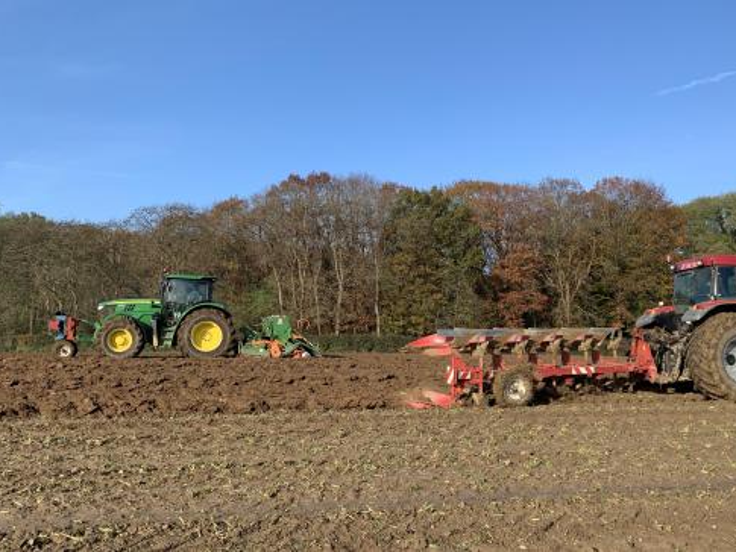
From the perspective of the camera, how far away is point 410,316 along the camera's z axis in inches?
1481

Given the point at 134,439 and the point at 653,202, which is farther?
the point at 653,202

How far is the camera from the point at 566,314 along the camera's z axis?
37725 millimetres

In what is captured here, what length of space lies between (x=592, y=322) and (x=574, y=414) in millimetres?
30938

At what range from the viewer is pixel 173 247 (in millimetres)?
36535

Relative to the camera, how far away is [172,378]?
1216 cm

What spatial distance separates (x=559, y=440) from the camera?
703 cm

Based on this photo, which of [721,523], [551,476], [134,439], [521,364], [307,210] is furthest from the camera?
[307,210]

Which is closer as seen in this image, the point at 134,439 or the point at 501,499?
the point at 501,499

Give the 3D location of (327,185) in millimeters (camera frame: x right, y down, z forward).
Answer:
(-2190, -4840, 39327)

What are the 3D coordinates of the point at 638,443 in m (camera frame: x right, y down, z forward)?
(2.57, 1.59, 6.88)

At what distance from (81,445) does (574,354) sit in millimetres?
7031

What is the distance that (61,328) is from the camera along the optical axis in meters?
19.0

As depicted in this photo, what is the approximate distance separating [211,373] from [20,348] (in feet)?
57.4

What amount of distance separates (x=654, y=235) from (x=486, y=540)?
37223 mm

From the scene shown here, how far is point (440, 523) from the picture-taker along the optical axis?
429 centimetres

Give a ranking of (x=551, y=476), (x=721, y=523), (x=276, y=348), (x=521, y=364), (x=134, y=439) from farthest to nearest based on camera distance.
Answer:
(x=276, y=348), (x=521, y=364), (x=134, y=439), (x=551, y=476), (x=721, y=523)

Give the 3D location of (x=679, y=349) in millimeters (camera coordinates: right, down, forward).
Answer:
(4525, 1071, 10525)

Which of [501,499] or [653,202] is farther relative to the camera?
[653,202]

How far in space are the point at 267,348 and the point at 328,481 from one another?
1402 cm

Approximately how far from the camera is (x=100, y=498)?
4.80 meters

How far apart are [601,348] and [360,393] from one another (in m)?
3.65

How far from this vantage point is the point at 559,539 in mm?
4069
